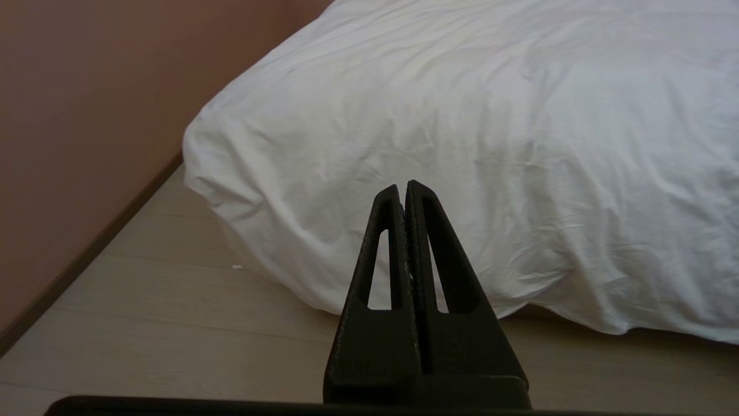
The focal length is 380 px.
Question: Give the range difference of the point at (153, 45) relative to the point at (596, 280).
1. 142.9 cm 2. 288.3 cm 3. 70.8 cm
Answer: 3

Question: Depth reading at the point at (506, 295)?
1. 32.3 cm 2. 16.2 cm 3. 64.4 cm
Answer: 3

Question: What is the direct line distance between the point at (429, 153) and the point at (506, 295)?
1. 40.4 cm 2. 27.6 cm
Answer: 2

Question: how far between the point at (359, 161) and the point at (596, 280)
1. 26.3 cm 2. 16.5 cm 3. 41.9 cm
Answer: 3

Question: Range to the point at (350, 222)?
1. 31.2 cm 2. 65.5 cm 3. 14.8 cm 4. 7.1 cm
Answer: 2

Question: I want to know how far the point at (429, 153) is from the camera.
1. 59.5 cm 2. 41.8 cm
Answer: 1

